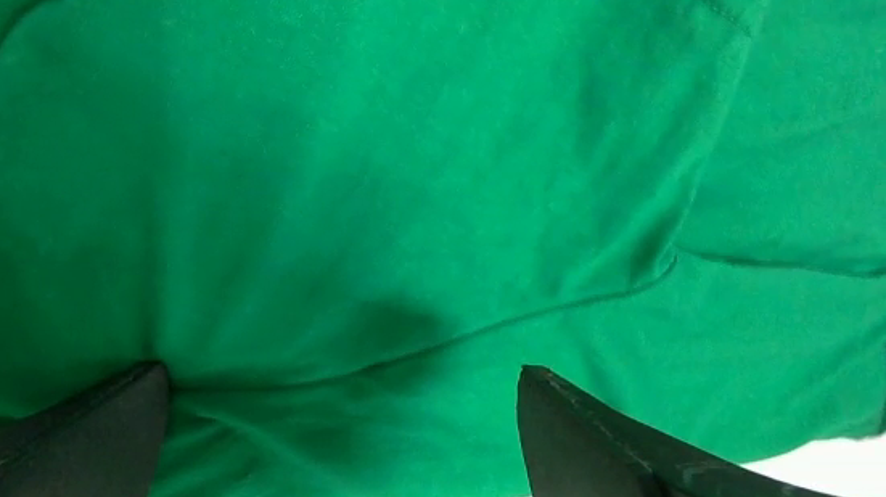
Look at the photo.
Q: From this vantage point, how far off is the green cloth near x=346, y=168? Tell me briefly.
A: 5.6 in from the camera.
